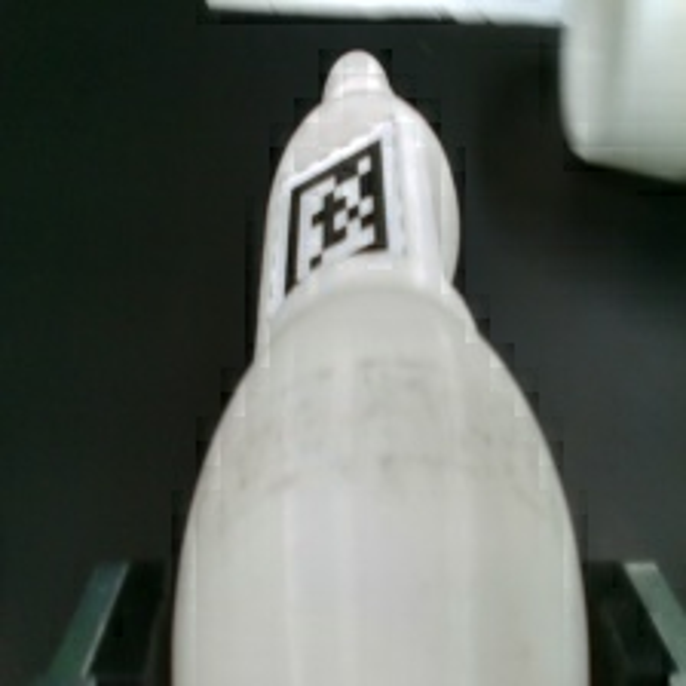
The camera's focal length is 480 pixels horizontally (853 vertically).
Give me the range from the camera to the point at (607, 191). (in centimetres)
Approximately 21.6 centimetres.
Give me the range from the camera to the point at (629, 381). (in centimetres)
Approximately 19.0 centimetres.
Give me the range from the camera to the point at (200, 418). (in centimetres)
Approximately 16.6 centimetres.
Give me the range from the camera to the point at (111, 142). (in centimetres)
Approximately 19.5 centimetres.
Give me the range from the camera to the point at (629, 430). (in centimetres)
Approximately 18.3 centimetres.
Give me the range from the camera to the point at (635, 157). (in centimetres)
Approximately 19.8 centimetres.
